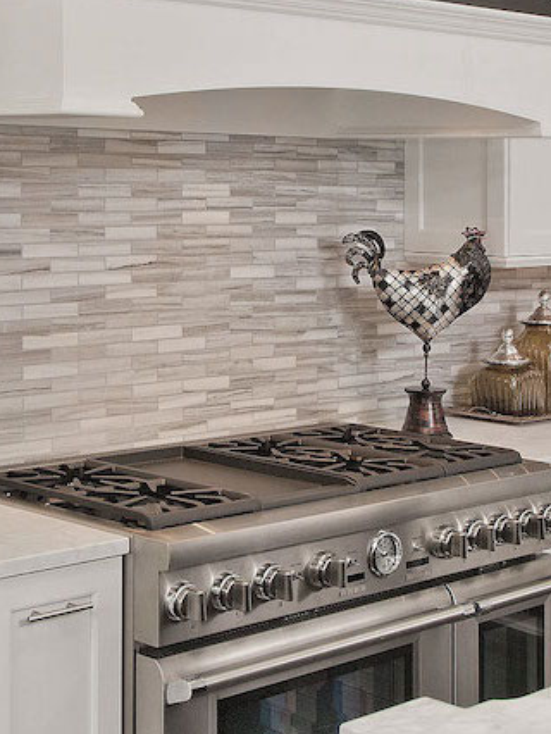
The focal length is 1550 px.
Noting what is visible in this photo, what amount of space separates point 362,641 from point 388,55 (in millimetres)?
1252

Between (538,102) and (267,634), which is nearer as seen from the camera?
(267,634)

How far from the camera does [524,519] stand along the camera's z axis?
3.54 meters

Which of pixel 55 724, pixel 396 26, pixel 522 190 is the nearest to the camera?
pixel 55 724

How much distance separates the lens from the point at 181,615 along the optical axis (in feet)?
9.29

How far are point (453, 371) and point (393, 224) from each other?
476mm

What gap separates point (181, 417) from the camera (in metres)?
3.81

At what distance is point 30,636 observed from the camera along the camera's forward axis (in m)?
2.73

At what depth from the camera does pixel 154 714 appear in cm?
283

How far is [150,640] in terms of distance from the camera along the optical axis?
2.83 meters

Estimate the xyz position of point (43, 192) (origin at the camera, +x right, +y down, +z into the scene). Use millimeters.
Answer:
(-519, -392, 3459)

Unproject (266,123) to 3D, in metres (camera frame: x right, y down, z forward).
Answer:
(-0.02, -0.61, 3.83)

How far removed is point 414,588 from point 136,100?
1.19 metres

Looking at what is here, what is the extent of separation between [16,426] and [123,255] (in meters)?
0.48

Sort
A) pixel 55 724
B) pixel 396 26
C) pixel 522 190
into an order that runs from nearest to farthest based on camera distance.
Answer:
pixel 55 724, pixel 396 26, pixel 522 190

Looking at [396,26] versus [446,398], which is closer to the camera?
[396,26]

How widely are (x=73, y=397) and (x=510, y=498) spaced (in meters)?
1.02

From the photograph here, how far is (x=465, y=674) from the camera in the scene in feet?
11.2

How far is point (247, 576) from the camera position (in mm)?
2945

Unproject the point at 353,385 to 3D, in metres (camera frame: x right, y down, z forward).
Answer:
(0.21, 0.05, 4.25)

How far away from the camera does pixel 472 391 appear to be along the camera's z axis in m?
4.50

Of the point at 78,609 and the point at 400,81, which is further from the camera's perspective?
the point at 400,81

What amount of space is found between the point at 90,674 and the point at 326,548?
55cm
